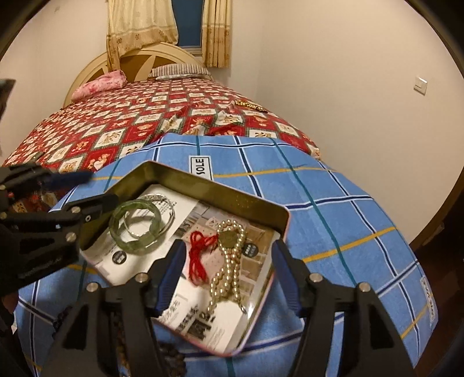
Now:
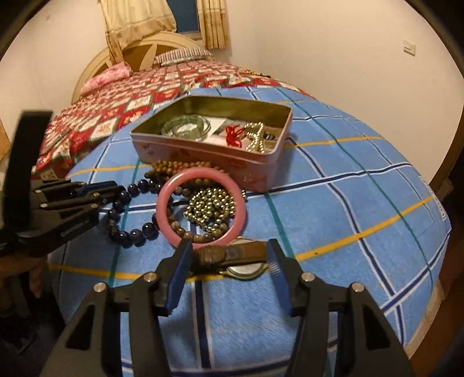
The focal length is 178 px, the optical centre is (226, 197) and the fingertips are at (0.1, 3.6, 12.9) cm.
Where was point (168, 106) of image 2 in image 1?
[125, 175]
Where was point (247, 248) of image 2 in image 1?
out of view
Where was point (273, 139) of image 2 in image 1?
[255, 256]
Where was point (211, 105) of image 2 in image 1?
[178, 178]
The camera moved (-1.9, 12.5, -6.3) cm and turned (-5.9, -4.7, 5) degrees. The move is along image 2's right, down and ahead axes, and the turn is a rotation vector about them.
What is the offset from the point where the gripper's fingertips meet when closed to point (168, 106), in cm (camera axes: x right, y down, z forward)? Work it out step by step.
Match in image 1: (125, 175)
Lens distortion: too large to triangulate
Estimated depth ≈ 26.2 cm
Right of the camera ≈ -9.7 cm
Down from the camera ≈ -15.5 cm
From the fingertips = (right, down, depth) - fingertips = (-9.7, -15.5, 26.2) - (0.1, 3.6, 12.9) = (-9.8, -19.1, 13.3) cm
Is that point where the fingertips would close? no
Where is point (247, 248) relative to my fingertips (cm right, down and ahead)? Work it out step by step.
Match in image 1: out of view, so can't triangulate
Estimated depth ≈ 13.0 cm
Right of the camera = (x - centre x) × depth / focal length = (247 - 226) × 13.0 / 178 = 1.5 cm
Down from the camera = (y - centre y) × depth / focal length = (248 - 197) × 13.0 / 178 = 3.7 cm
From the fingertips = (right, down, depth) - fingertips = (1.5, 3.7, 13.0) - (0.1, 3.6, 12.9) = (1.4, 0.1, 0.1) cm
Is that point where the fingertips would close? yes
